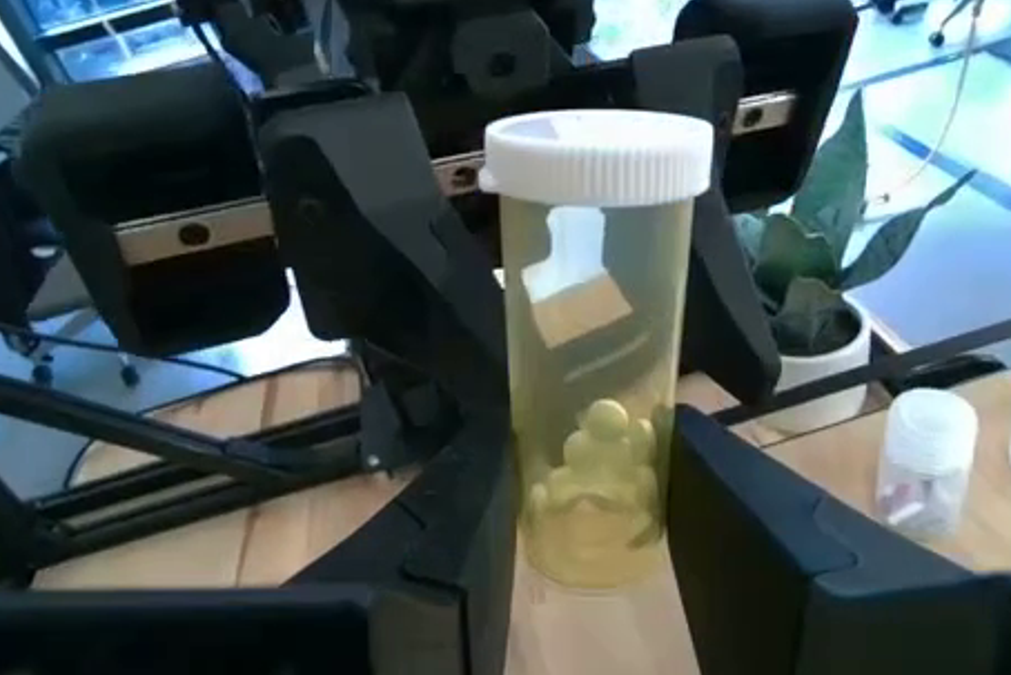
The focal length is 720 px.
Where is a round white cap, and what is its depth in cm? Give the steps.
Position in the image: (591, 157)
Endpoints: (486, 158), (711, 158)
Span in pixels = 711 - 486 = 225 px
Actual span ~ 2.6 cm
Depth = focal length * actual span / span in pixels = 720 * 2.6 / 225 = 8.3 cm
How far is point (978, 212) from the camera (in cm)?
213.3
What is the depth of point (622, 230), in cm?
8.1
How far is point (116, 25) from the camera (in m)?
3.231
